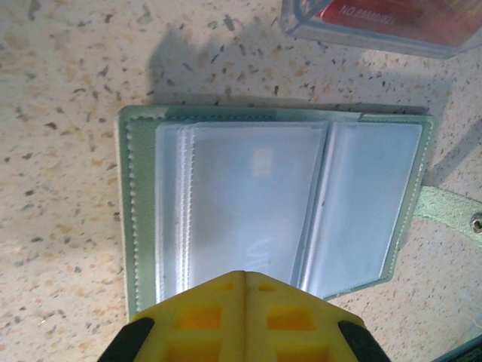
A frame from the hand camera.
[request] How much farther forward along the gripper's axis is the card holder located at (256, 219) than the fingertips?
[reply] Close to 29 millimeters.
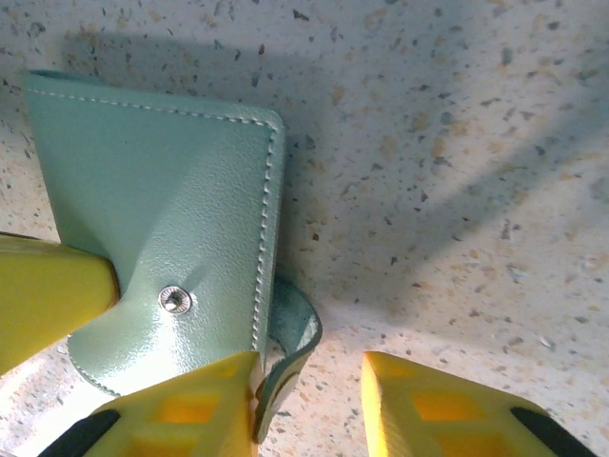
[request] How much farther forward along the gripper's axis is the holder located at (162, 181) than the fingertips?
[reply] Close to 23 millimeters.
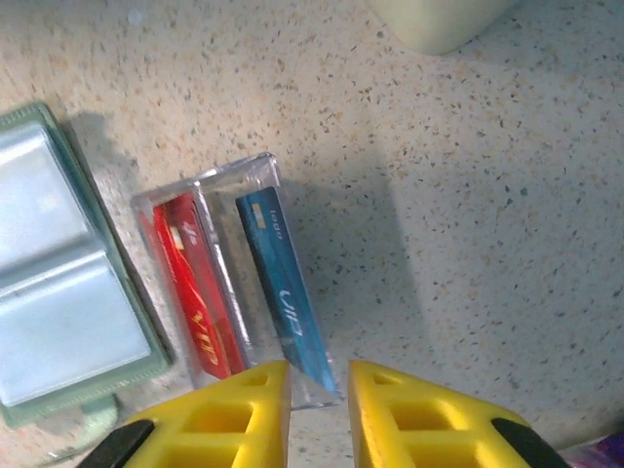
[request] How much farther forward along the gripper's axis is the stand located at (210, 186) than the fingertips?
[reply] Close to 125 millimeters.
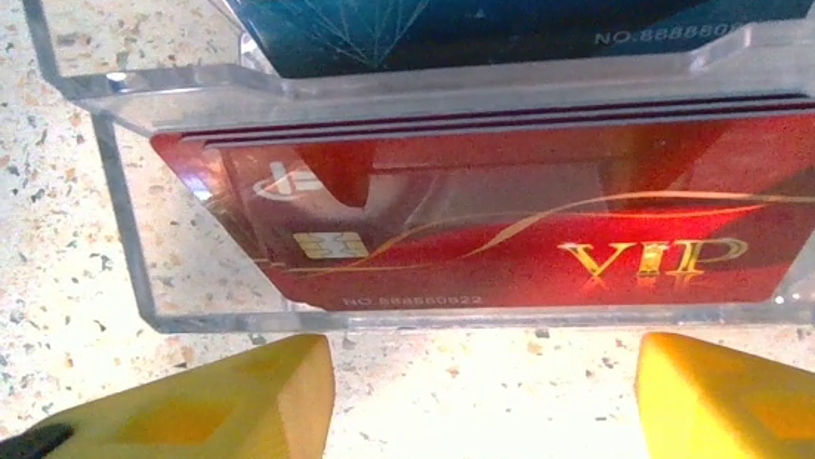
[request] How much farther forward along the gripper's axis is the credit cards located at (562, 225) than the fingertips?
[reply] Close to 5 millimeters.
